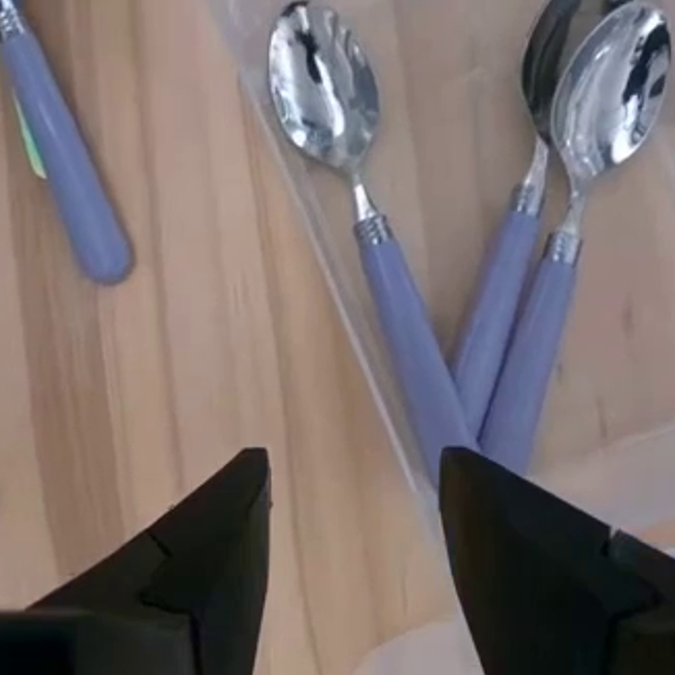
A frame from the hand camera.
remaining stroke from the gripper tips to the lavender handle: 140 millimeters
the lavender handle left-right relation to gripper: left
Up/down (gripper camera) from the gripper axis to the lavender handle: up
